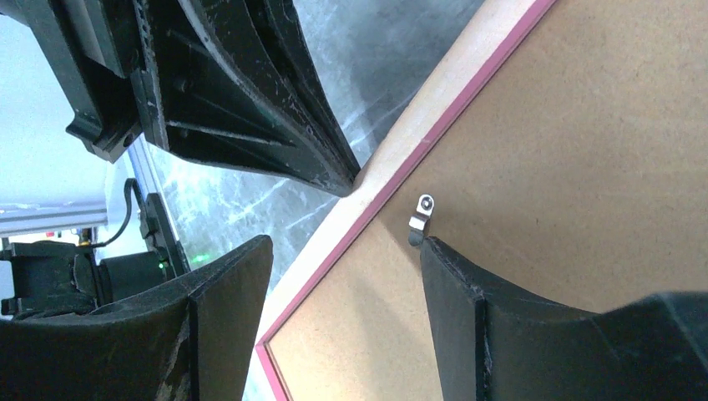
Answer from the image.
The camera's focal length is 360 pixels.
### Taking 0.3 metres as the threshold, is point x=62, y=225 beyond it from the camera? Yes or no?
Yes

